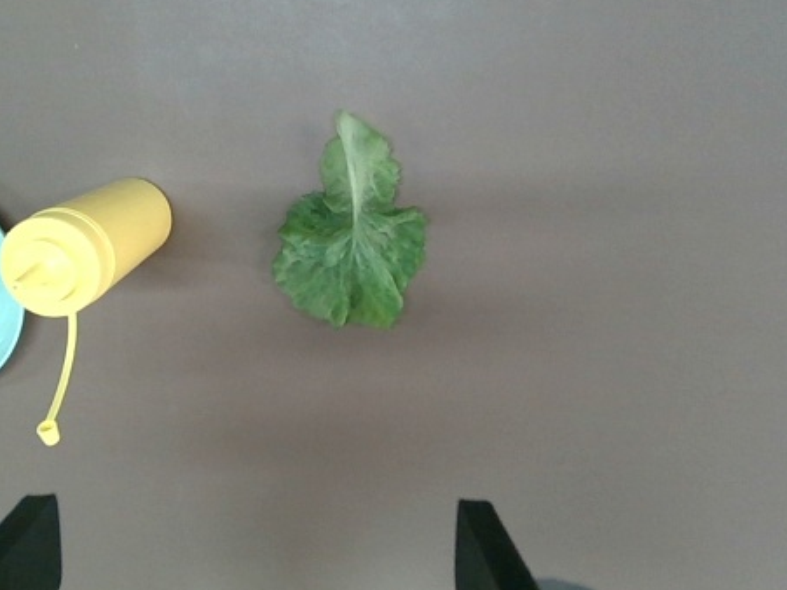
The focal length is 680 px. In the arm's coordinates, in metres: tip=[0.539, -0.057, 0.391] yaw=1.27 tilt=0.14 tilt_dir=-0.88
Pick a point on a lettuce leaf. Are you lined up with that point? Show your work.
Lettuce leaf: pixel (349, 257)
Spot straight below the gripper: (329, 231)
Gap right in the picture ≈ 0.017 m
Gap up in the picture ≈ -0.020 m
Picture right, in the arm's axes = (cos(yaw), sin(yaw)) = (cos(1.27), sin(1.27)) = (0.296, 0.955)
Picture up, in the arm's axes = (-sin(yaw), cos(yaw)) = (-0.955, 0.296)
Move = gap right · picture right + gap up · picture up = 0.017 · (0.296, 0.955) + (-0.020) · (-0.955, 0.296) = (0.024, 0.010) m
Goal = tip + move = (0.539, -0.057) + (0.024, 0.010) = (0.563, -0.047) m
Length of the move = √(0.024² + 0.010²) = 0.026 m
Lined up (within 0.02 m)? 0.026 ≥ 0.02, so no
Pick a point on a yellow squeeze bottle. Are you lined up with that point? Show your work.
Yellow squeeze bottle: pixel (70, 250)
Spot straight below the gripper: (329, 231)
Gap right in the picture ≈ -0.145 m
Gap up in the picture ≈ 0.017 m, ignoring height (the point only appears below the landing spot because of the viewpoint)
Picture right, in the arm's axes = (cos(yaw), sin(yaw)) = (cos(1.27), sin(1.27)) = (0.296, 0.955)
Picture up, in the arm's axes = (-sin(yaw), cos(yaw)) = (-0.955, 0.296)
Move = gap right · picture right + gap up · picture up = -0.145 · (0.296, 0.955) + 0.017 · (-0.955, 0.296) = (-0.059, -0.133) m
Goal = tip + move = (0.539, -0.057) + (-0.059, -0.133) = (0.480, -0.190) m
Length of the move = √((-0.059)² + (-0.133)²) = 0.145 m
Lined up (within 0.02 m)? 0.145 ≥ 0.02, so no
